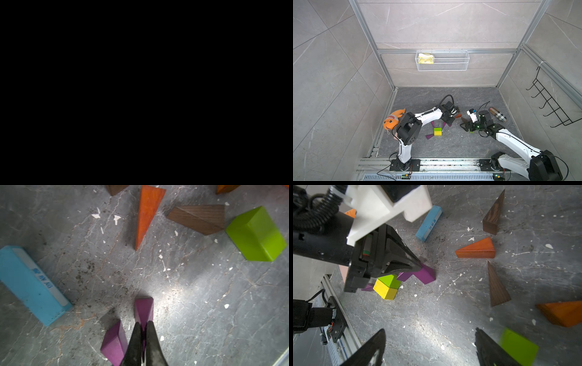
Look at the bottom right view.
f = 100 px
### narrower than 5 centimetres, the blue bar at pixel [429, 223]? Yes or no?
Yes.

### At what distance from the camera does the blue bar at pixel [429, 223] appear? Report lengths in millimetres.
254 millimetres.

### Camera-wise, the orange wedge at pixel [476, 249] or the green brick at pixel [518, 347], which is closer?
The green brick.

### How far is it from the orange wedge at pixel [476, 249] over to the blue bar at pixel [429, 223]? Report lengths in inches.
5.7 inches.

